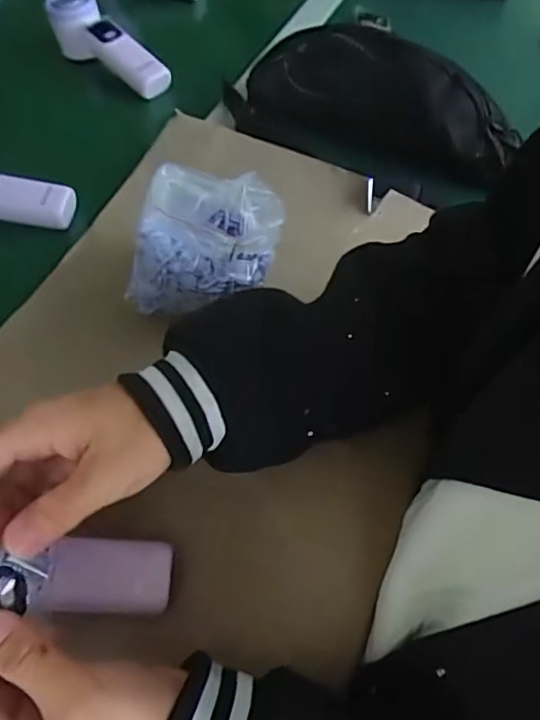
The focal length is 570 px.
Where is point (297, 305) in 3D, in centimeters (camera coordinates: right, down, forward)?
(1.8, -3.6, 37.8)

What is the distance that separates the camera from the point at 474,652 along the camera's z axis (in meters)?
0.243

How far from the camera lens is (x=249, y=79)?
2.048ft

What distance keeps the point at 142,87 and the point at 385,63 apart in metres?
0.261

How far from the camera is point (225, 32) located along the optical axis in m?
0.806

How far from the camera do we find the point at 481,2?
0.844 metres

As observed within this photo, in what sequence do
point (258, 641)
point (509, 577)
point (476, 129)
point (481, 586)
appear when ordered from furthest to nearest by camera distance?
1. point (476, 129)
2. point (258, 641)
3. point (481, 586)
4. point (509, 577)

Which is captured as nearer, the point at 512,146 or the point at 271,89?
the point at 512,146

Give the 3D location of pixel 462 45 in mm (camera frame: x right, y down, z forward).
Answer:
(325, -528, 969)

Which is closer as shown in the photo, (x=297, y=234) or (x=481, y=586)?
(x=481, y=586)

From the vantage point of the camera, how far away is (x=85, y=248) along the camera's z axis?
511 mm

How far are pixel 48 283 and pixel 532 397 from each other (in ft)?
1.406

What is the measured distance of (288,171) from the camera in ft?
1.830

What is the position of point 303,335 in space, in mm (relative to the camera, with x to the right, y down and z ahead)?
(22, -16, 375)

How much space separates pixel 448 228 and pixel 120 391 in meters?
0.235

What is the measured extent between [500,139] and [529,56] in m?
0.616

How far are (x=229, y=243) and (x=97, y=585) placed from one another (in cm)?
23.4

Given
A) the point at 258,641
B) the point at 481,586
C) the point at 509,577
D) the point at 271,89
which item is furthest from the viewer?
the point at 271,89

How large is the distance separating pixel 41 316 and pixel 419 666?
1.382ft

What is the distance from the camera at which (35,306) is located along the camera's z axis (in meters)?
0.528

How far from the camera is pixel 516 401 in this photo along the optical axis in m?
0.247

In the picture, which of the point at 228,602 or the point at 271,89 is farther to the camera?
the point at 271,89

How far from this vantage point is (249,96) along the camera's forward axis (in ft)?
2.041
